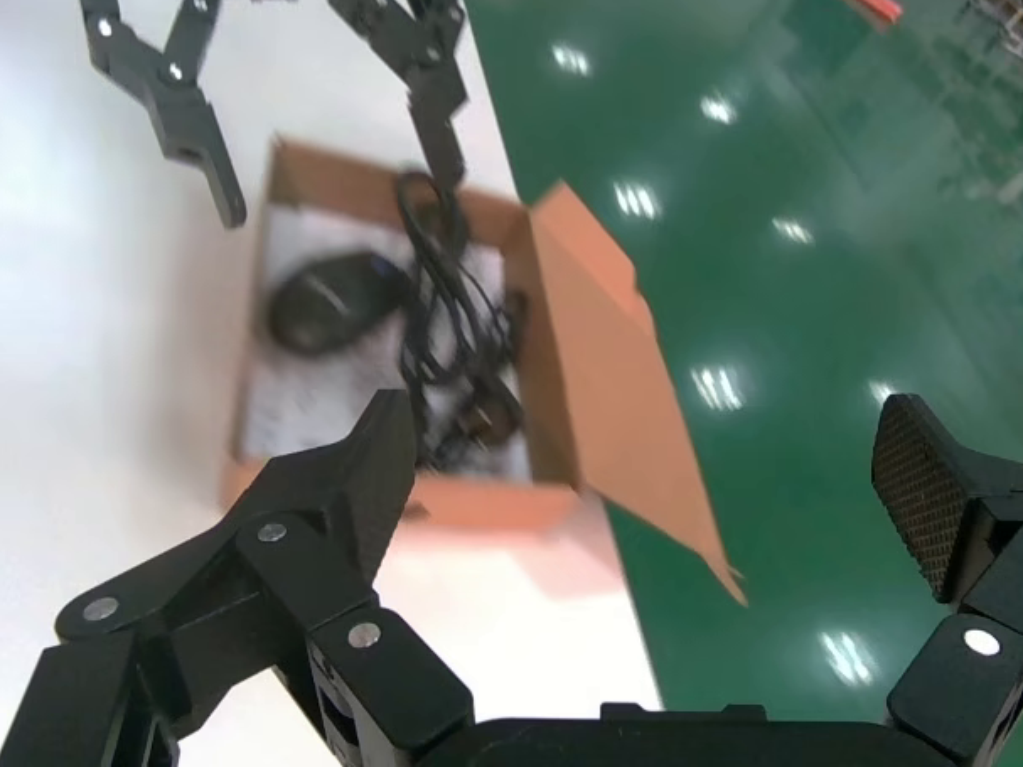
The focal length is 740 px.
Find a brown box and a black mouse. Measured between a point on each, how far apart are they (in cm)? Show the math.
Brown box: pixel (607, 434), depth: about 45.4 cm
Black mouse: pixel (339, 295), depth: about 41.4 cm
Offset in the image plane: about 17.2 cm
Depth offset = 45.4 - 41.4 = 4.0 cm
Total distance = sqrt(offset in the image plane^2 + depth offset^2) = sqrt(17.2^2 + 4.0^2) = 17.7 cm
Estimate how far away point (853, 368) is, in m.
2.041
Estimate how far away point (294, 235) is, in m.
0.468
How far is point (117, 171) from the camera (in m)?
0.447
